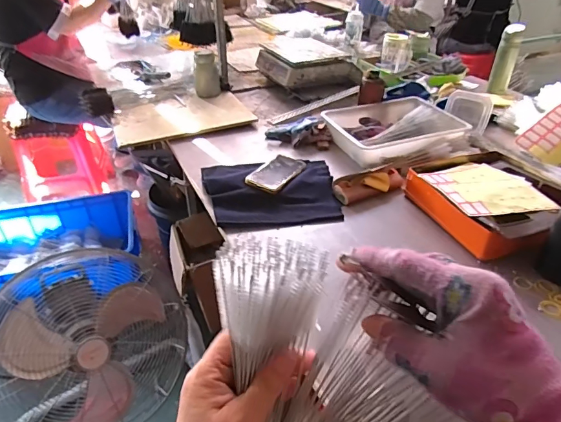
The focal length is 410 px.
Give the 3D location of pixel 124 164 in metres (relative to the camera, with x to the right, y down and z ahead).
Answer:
(-0.799, -0.237, 2.090)

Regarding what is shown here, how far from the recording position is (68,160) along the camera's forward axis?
2.08 meters

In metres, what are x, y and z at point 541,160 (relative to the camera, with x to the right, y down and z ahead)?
(0.627, -0.120, 0.980)

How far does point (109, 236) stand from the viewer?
1596 mm

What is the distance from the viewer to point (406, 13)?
5.777 feet

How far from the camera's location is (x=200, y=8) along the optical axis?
132.7 centimetres

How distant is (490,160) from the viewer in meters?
0.91

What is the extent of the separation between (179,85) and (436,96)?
0.79 metres

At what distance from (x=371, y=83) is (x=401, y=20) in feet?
2.80

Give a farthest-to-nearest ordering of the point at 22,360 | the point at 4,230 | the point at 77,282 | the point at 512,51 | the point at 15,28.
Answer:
the point at 15,28, the point at 4,230, the point at 512,51, the point at 77,282, the point at 22,360

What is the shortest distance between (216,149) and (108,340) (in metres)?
0.54

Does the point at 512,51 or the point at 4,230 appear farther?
the point at 4,230

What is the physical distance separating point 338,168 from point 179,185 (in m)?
0.56

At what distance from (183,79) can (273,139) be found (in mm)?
450

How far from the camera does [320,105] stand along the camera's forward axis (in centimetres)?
123.8

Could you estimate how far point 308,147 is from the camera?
1.07 meters

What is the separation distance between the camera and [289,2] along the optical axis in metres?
2.25

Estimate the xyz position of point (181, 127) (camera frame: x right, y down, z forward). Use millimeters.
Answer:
(-277, -233, 1137)

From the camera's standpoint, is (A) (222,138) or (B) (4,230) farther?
(B) (4,230)

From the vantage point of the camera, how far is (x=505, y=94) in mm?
1352

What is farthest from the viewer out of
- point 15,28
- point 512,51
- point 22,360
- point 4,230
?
point 15,28

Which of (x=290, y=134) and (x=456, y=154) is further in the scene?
(x=290, y=134)

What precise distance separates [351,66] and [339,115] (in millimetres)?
280
